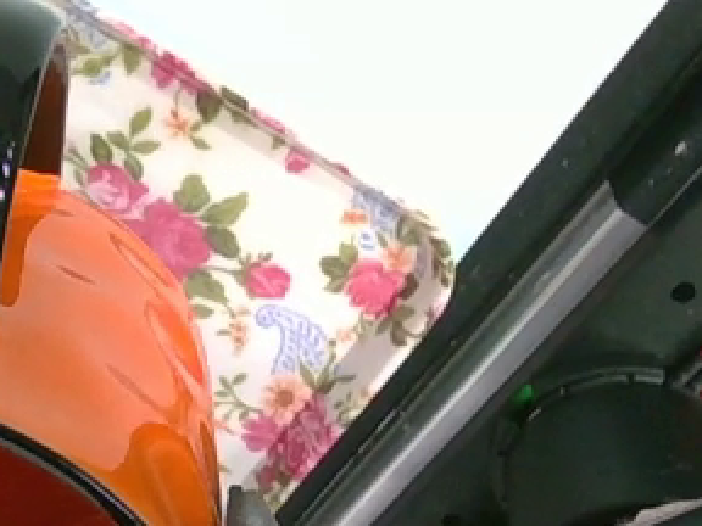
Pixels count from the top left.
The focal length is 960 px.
The camera's distance to the spot at <413, 254> comes out to 0.271 m.
The actual distance between the spot at <318, 66> and the spot at <413, 254> is close to 0.057 m.
The spot at <291, 388> is at a depth of 0.294 m.
In the real scene, the spot at <464, 49> and the spot at <505, 376> are separated by 0.097 m, point to point.
By my estimate, the spot at <530, 427> is 0.275 m from the camera.
By my estimate, the spot at <286, 96> is 0.257 m from the camera.
Comparing the spot at <318, 66> and the spot at <505, 376>, the smaller distance from the camera belongs to the spot at <318, 66>.
The spot at <464, 49> lies at roughly 0.249 m from the camera.
